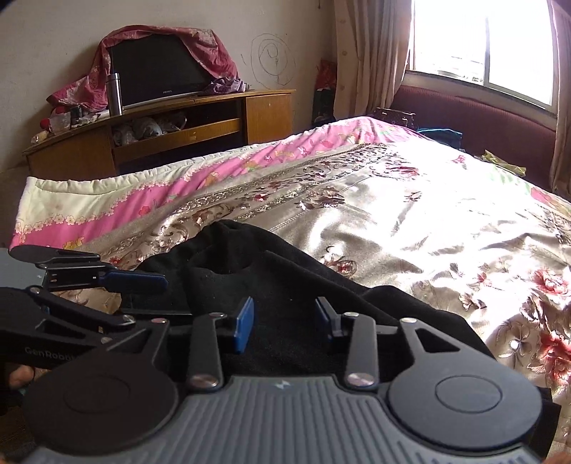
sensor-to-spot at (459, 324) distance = 0.195 metres
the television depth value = 1.071 metres
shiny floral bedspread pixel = (410, 221)
